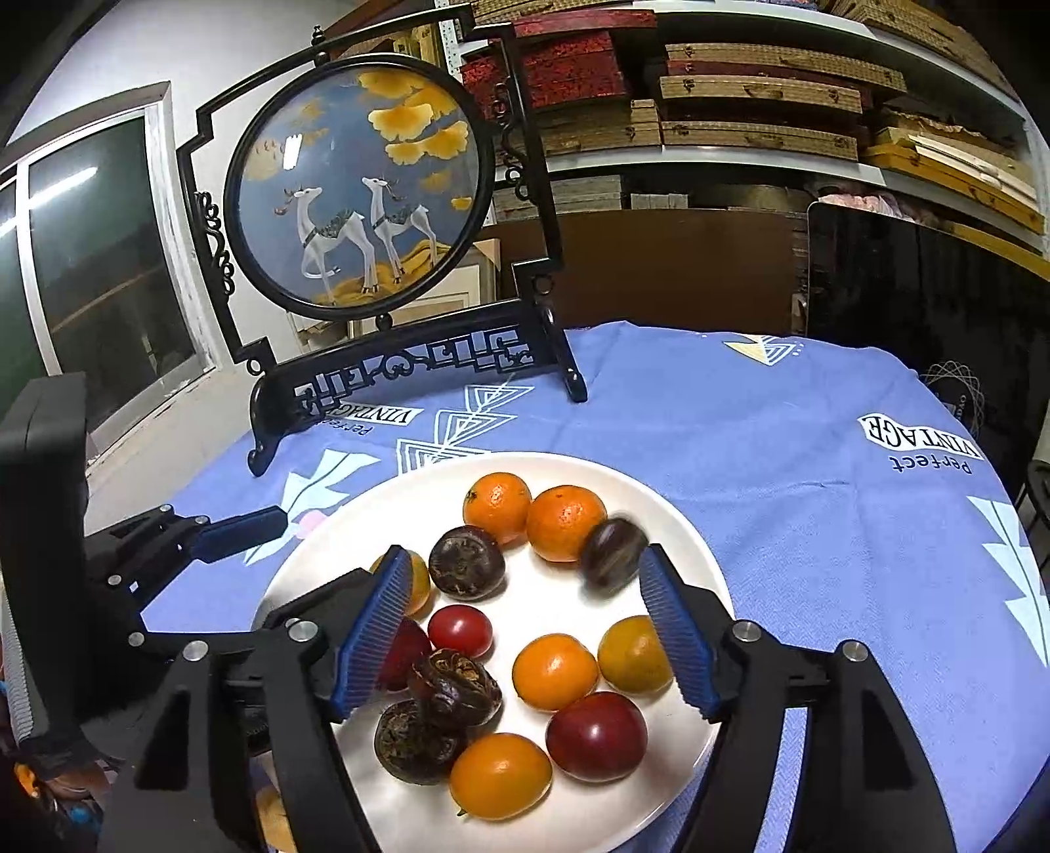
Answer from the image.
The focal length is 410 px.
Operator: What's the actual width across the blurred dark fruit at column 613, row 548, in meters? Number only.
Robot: 0.039
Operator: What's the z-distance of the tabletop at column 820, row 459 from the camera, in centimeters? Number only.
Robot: 24.8
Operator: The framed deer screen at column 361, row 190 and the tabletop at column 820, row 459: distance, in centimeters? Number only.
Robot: 47.9
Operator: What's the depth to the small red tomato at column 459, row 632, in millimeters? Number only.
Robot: 172
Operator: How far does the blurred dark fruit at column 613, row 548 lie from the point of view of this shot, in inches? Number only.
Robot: 7.5
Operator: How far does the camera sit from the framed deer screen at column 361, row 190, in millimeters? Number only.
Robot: 323
